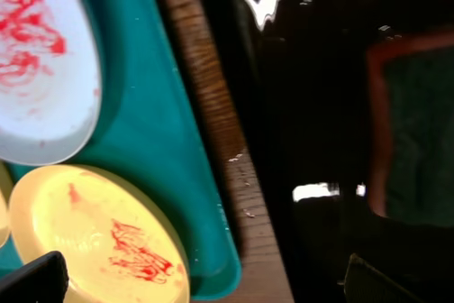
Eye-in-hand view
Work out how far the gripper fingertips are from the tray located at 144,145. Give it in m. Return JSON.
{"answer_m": 0.135}
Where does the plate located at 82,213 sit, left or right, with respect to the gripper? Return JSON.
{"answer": "left"}
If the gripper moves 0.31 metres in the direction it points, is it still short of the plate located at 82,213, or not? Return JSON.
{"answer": false}
